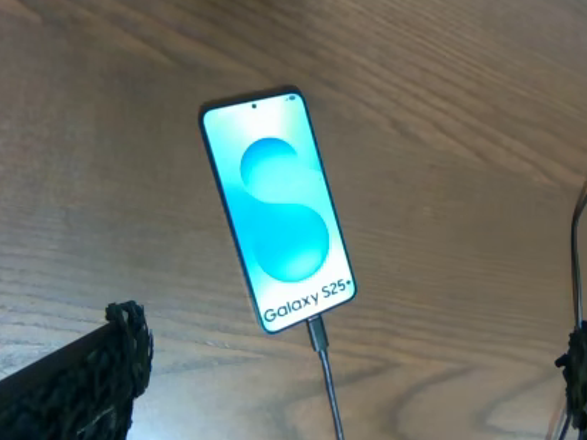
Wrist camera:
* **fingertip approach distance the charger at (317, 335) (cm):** 17.9
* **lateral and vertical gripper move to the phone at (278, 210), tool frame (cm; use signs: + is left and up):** (5.4, -8.0)
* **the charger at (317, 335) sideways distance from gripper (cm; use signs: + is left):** 2.9
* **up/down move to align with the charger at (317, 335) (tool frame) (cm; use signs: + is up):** -16.8
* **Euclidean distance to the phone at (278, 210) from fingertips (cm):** 22.7
